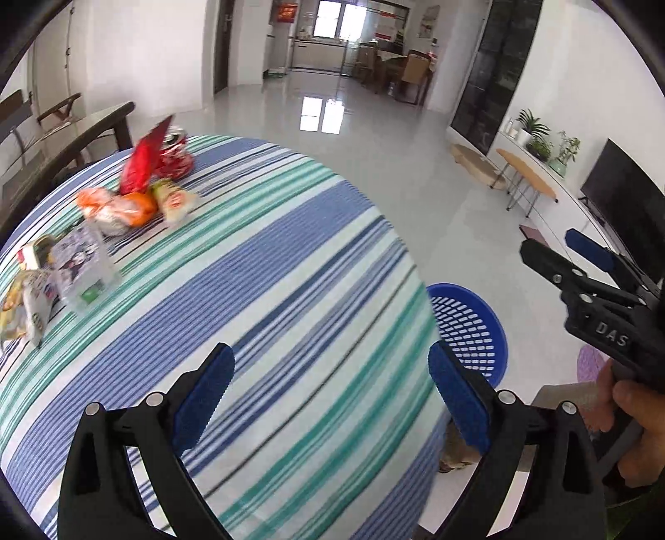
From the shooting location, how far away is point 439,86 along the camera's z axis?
2785 millimetres

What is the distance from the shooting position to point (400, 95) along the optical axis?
310.5cm

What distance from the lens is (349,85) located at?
3.288m

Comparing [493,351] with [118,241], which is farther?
[493,351]

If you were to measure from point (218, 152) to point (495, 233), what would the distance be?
1.379 metres

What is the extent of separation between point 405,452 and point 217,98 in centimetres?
318.3

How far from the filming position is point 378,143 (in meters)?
1.665

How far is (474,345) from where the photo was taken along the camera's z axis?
0.529 meters

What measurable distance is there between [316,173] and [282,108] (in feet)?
7.374

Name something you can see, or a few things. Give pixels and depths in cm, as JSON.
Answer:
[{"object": "striped table", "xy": [266, 266], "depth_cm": 20.3}]

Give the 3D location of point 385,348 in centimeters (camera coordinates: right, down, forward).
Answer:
(3.8, 4.9, 17.3)

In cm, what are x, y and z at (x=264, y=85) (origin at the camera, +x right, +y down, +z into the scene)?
(-92.2, -267.0, 268.8)

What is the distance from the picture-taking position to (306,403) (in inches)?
5.57

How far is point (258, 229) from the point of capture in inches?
9.00

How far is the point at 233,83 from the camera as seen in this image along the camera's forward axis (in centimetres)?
253.7

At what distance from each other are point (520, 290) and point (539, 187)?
2.771 feet

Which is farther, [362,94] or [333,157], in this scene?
[362,94]
